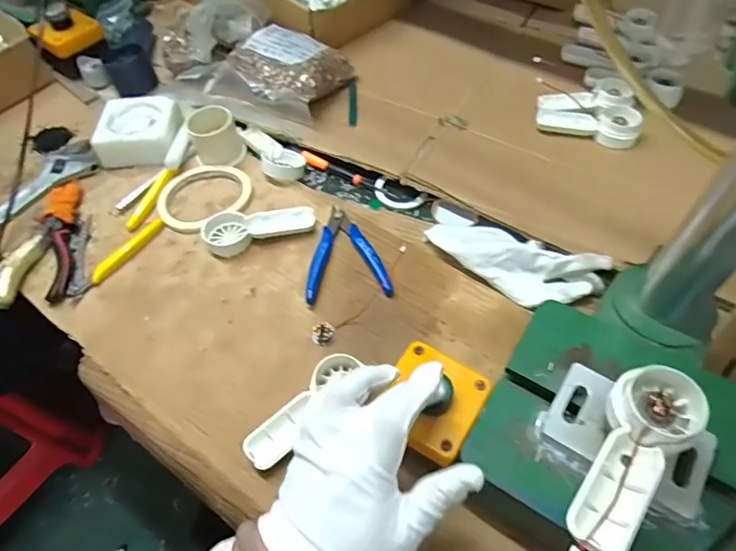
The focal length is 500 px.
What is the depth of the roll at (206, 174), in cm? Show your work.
Opposite edges: (159, 218), (247, 175)
Physical span across the view ~ 10.7 cm
Span in the image = sqrt((247 - 159)**2 + (218 - 175)**2) = 98 px
Depth = focal length * physical span / span in the image = 500 * 10.7 / 98 = 54.6 cm
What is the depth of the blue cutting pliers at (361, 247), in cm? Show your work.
Opposite edges: (333, 207), (391, 297)
Physical span across the view ~ 10.5 cm
Span in the image = sqrt((391 - 333)**2 + (297 - 207)**2) = 107 px
Depth = focal length * physical span / span in the image = 500 * 10.5 / 107 = 49.1 cm
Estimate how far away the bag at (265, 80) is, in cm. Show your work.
Opposite edges: (177, 79), (354, 76)
Physical span across the view ~ 22.1 cm
Span in the image = sqrt((354 - 177)**2 + (79 - 76)**2) = 177 px
Depth = focal length * physical span / span in the image = 500 * 22.1 / 177 = 62.4 cm
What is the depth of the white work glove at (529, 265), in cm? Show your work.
Opposite edges: (425, 236), (603, 281)
Physical span across the view ~ 17.3 cm
Span in the image = sqrt((603 - 425)**2 + (281 - 236)**2) = 184 px
Depth = focal length * physical span / span in the image = 500 * 17.3 / 184 = 47.0 cm
